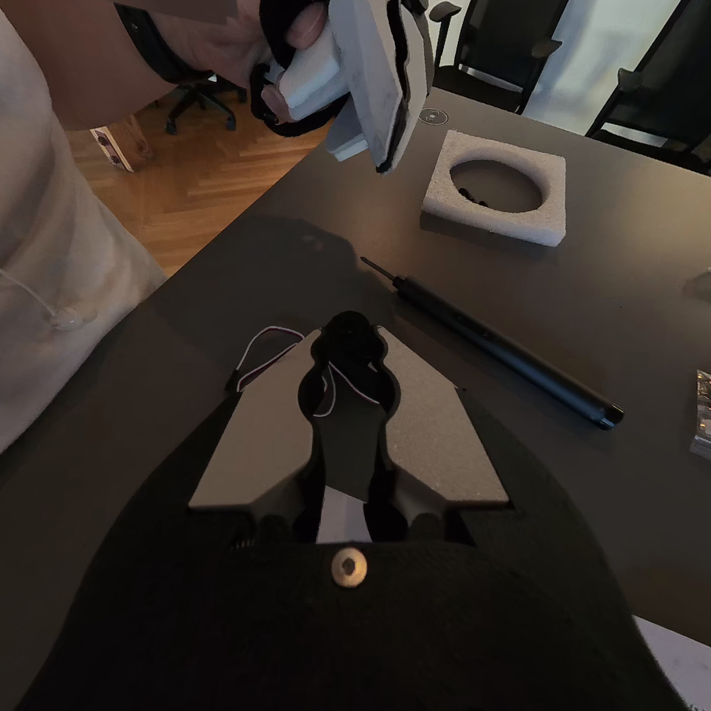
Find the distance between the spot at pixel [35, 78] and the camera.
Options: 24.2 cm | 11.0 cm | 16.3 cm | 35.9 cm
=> 16.3 cm
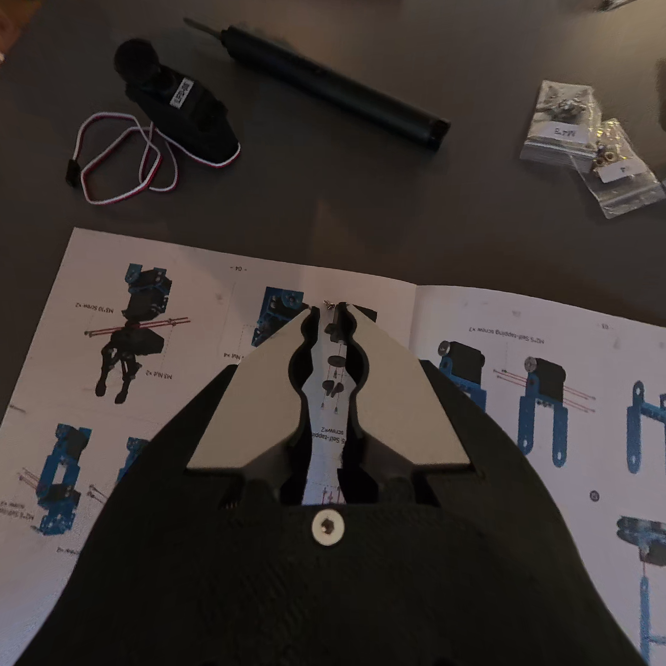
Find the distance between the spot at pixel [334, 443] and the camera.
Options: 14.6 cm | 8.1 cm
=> 14.6 cm
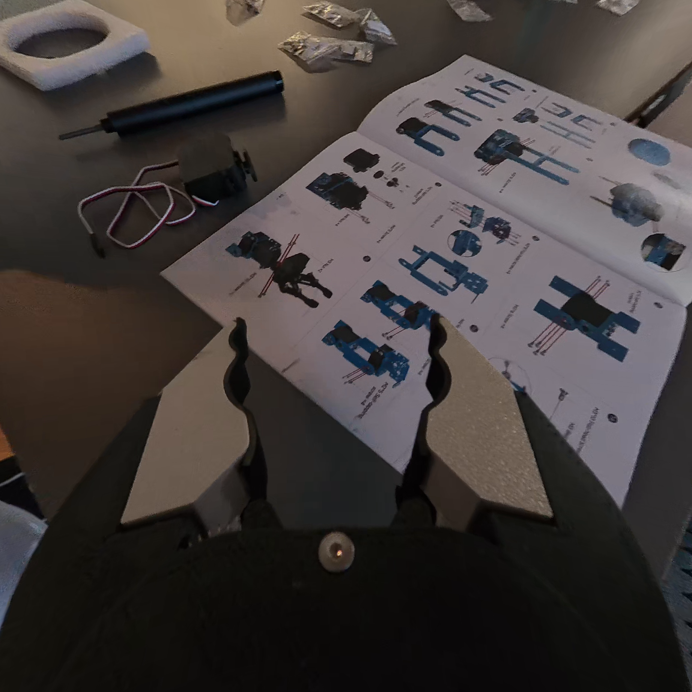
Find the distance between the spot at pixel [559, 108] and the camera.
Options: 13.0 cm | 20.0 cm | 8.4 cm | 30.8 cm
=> 30.8 cm
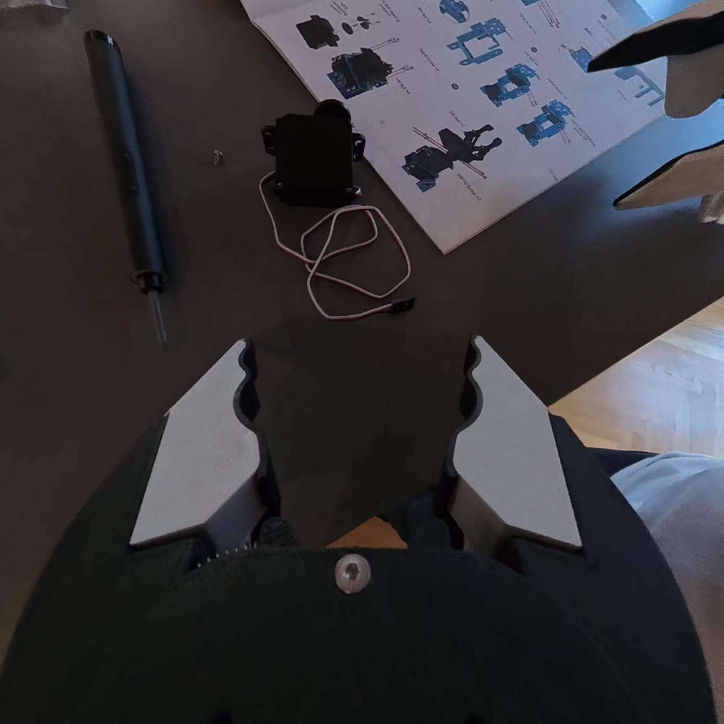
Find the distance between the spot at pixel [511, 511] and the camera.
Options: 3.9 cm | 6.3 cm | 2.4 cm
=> 6.3 cm
